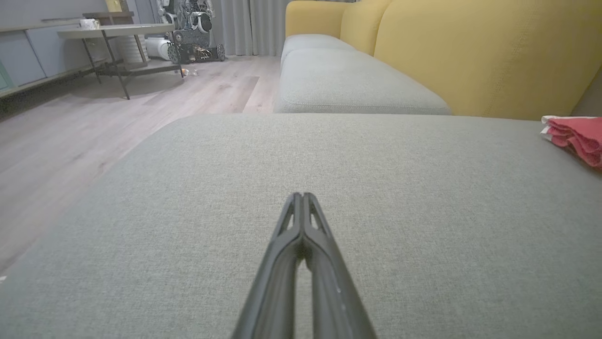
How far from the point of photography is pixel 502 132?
42.0 cm

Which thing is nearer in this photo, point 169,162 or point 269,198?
point 269,198

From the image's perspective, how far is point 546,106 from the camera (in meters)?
0.621

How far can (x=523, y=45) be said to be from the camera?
21.51 inches

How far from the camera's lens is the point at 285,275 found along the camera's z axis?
0.218ft

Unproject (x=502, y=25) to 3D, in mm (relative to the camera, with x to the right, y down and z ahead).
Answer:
(535, -410, 576)

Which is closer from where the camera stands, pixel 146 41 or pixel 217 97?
pixel 217 97

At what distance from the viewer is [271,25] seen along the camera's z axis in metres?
3.241

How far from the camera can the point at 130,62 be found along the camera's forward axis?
2679 millimetres

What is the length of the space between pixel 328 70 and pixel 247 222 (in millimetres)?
797

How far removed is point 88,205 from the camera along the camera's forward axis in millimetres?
269

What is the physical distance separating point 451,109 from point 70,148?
5.476 ft

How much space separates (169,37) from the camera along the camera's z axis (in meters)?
2.709

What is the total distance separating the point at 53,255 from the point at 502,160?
0.567 meters

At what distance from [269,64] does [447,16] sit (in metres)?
2.398

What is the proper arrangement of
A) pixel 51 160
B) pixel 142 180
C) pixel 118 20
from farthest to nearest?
pixel 118 20 → pixel 51 160 → pixel 142 180

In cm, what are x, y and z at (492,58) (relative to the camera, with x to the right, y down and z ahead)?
(52.9, -33.5, 61.0)
